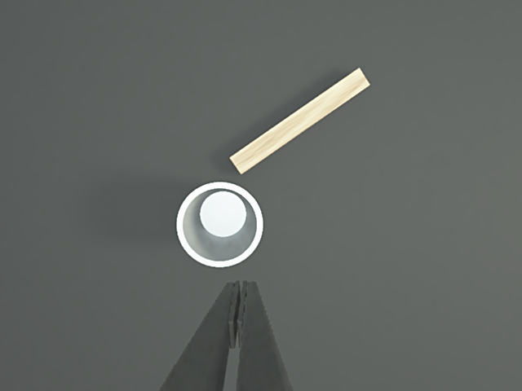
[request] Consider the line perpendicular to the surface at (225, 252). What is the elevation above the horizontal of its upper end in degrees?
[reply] About 4°.
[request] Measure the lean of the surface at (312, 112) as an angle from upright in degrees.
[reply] About 90°.
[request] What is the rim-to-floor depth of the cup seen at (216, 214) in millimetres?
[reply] About 55 millimetres.
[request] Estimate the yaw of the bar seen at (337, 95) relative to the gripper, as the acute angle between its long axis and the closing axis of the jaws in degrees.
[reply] About 32°.
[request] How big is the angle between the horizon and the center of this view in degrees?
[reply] About 84°.
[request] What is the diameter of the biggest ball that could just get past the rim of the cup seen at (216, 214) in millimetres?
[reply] About 46 millimetres.
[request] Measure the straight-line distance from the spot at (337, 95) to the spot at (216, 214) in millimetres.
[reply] About 129 millimetres.
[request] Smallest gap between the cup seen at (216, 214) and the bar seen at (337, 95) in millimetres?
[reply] About 11 millimetres.
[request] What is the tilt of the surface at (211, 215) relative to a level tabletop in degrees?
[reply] About 0°.
